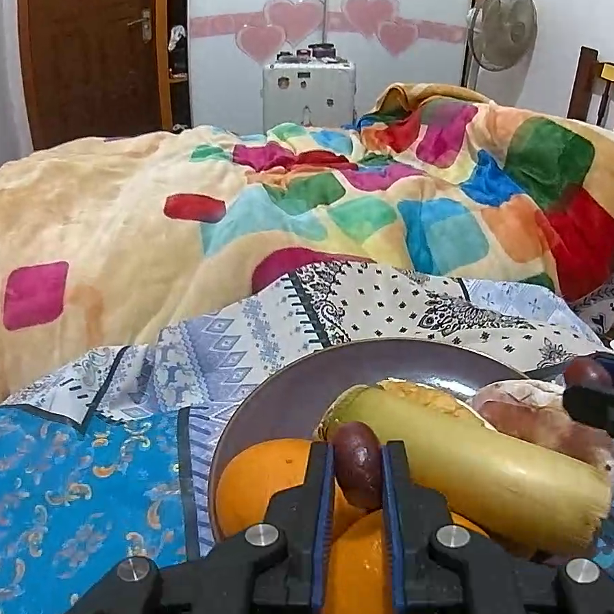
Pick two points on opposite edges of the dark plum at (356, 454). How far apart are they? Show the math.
Actual size ≈ 2.8 cm
Opposite edges: (350, 421), (367, 510)
Size in the image = √((367 - 350)² + (510 - 421)²) = 91 px
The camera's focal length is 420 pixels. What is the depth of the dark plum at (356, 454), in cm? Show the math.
Distance = focal length · actual size / size in the image = 420 · 2.8 / 91 = 12.9 cm
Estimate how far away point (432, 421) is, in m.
0.15
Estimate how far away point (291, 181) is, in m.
0.62
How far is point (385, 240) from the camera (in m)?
0.48
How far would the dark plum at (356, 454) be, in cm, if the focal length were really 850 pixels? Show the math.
Distance = focal length · actual size / size in the image = 850 · 2.8 / 91 = 26.2 cm
